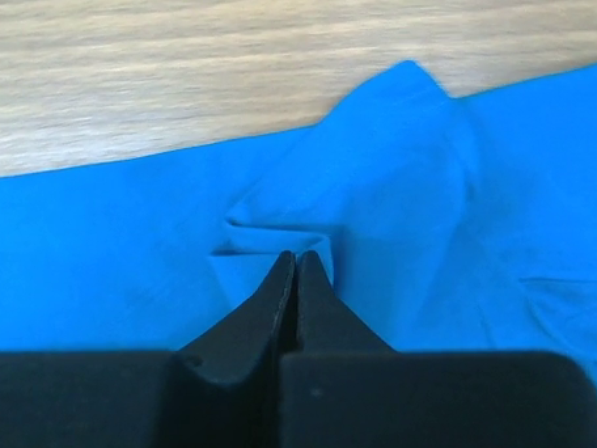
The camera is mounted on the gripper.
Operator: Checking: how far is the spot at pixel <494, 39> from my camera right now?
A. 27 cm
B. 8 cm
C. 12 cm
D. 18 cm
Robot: D. 18 cm
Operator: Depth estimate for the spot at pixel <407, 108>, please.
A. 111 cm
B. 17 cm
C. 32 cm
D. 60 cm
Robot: B. 17 cm
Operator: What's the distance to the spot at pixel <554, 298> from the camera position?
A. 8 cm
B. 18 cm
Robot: B. 18 cm
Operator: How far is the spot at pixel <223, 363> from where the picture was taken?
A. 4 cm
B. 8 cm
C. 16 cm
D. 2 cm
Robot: B. 8 cm
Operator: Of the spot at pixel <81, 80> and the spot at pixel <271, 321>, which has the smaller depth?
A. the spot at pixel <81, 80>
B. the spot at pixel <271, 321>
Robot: B. the spot at pixel <271, 321>
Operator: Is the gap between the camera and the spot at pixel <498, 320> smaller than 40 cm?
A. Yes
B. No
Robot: A. Yes
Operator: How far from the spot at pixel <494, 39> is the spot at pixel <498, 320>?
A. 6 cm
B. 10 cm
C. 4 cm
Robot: B. 10 cm
